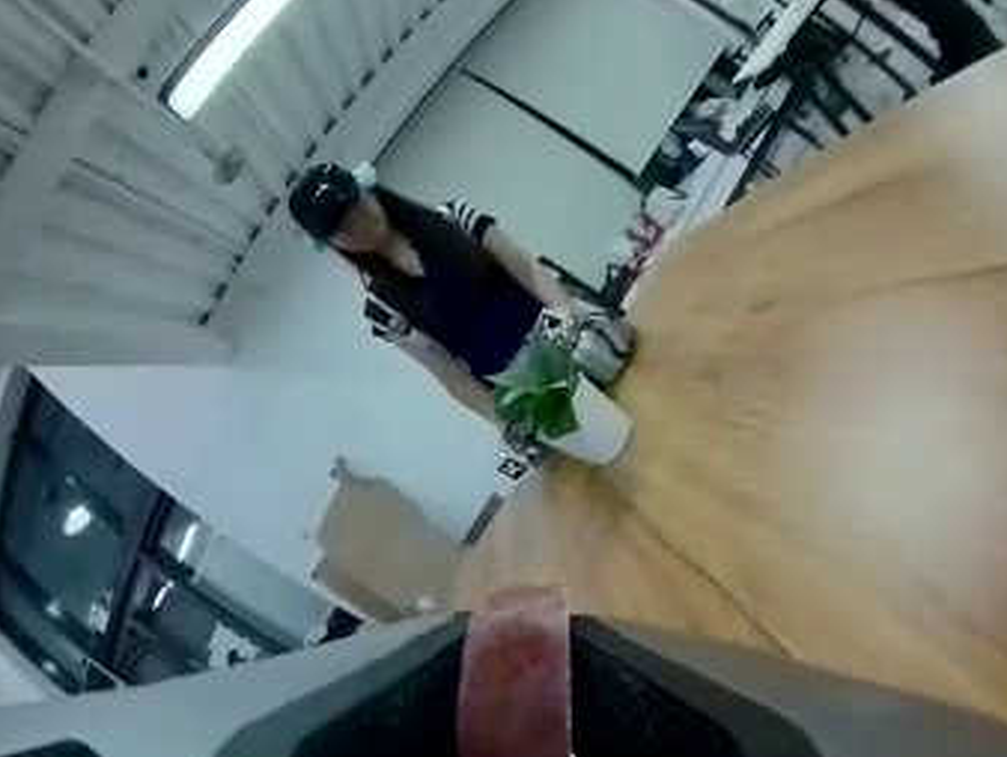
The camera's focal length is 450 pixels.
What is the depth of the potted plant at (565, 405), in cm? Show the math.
Actual size ≈ 10.7 cm
Opposite edges: (532, 439), (589, 382)
Apparent size = √((589 - 532)² + (439 - 382)²) = 81 px
Distance from the camera = focal length · actual size / apparent size = 450 · 10.7 / 81 = 59.4 cm
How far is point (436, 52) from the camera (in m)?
2.96
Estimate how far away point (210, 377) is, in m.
3.03
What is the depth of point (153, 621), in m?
3.06
